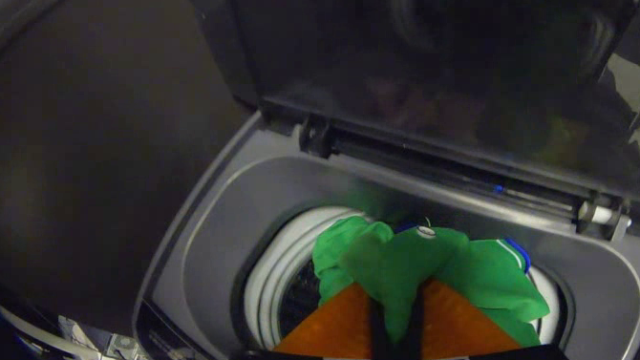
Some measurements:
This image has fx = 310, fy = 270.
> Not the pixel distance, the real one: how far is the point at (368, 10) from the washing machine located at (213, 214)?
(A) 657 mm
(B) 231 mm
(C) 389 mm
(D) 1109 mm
(B) 231 mm
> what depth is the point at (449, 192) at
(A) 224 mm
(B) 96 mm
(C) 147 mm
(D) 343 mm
(A) 224 mm
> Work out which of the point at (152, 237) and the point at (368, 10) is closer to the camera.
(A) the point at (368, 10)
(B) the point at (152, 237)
(A) the point at (368, 10)
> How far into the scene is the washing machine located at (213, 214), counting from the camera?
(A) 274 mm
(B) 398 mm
(A) 274 mm
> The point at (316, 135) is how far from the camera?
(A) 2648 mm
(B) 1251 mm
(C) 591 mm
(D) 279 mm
(D) 279 mm
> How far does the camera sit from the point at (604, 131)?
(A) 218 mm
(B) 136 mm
(B) 136 mm
